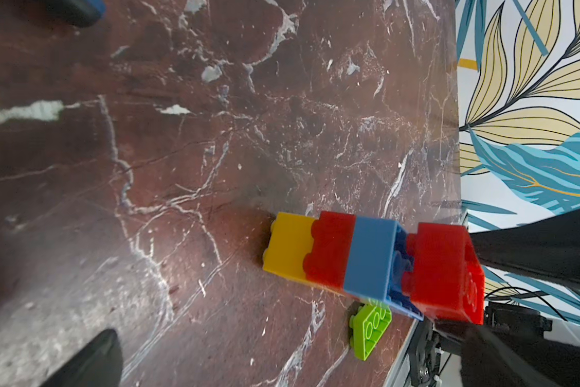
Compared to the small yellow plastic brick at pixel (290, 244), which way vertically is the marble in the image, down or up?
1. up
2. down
1
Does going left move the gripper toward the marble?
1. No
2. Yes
2
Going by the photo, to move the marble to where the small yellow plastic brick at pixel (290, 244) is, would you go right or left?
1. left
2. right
2
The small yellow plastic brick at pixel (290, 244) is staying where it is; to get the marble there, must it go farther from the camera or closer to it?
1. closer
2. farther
2
